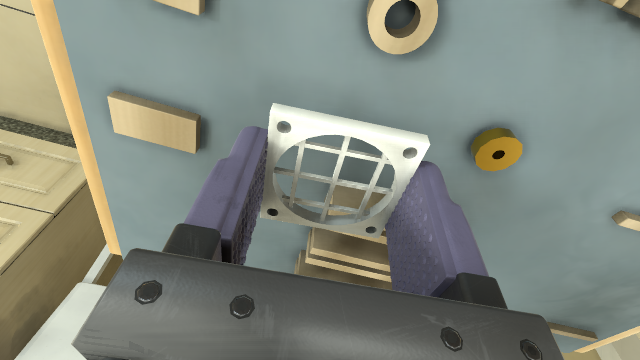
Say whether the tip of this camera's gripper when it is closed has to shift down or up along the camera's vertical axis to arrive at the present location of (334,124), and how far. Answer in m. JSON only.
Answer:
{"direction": "up", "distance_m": 0.019}

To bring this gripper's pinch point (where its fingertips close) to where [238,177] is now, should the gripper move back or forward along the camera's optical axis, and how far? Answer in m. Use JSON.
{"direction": "back", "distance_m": 0.038}

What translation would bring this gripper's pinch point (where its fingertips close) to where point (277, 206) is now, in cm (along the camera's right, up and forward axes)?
(-2.5, -1.2, 0.6)

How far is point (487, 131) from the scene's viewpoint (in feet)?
0.567

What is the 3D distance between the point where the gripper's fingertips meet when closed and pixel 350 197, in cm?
7.6

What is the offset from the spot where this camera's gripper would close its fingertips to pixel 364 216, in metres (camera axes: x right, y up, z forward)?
(0.015, -0.017, 0.010)

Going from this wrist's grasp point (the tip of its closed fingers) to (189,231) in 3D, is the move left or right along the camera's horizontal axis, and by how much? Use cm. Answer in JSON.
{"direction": "left", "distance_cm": 3.8}

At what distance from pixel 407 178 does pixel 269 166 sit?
0.055 m

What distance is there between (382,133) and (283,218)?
0.206 feet

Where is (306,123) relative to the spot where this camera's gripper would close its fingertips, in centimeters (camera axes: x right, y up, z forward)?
(-1.1, 1.9, -2.5)

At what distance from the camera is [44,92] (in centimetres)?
113.8

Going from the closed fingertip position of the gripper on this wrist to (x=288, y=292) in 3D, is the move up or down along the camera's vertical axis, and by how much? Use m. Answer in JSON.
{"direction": "down", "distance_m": 0.024}

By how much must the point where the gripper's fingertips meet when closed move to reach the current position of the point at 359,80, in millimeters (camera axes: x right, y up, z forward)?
(15, 53, 32)

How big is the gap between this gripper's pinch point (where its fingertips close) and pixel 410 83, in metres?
0.073

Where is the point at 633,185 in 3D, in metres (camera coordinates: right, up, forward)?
(0.204, -0.004, 0.198)

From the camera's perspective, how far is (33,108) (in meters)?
1.190

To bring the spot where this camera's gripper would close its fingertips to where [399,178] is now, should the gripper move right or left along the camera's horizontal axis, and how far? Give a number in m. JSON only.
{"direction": "right", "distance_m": 0.026}

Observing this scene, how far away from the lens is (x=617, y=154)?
0.183m

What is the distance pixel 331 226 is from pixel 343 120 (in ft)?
0.183

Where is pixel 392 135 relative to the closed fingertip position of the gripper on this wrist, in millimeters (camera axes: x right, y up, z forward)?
(20, 15, -23)
